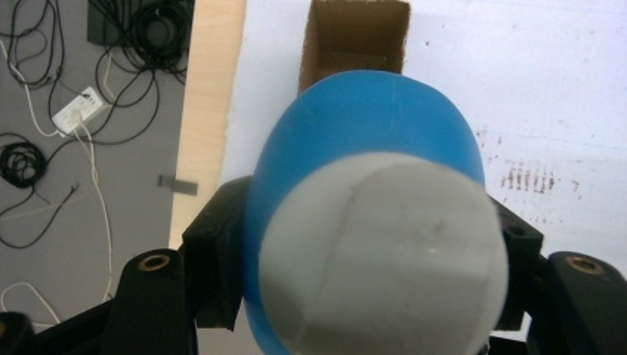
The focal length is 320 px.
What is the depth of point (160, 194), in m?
1.22
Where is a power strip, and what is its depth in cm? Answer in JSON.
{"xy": [80, 111], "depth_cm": 122.0}
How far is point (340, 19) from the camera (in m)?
0.37
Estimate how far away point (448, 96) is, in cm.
46.3
